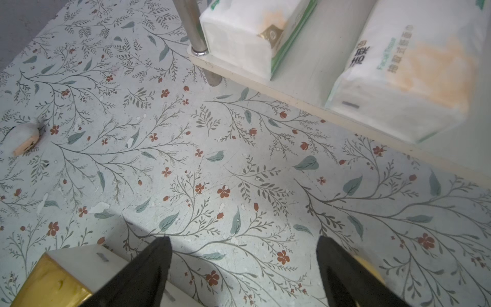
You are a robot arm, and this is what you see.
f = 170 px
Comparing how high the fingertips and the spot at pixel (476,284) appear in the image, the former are higher.
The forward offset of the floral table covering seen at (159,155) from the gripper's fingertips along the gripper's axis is 17.6 centimeters.
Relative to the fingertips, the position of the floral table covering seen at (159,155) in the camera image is higher.
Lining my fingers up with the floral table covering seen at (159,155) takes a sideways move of 13.4 centimeters to the left.
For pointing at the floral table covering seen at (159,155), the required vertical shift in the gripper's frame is down.
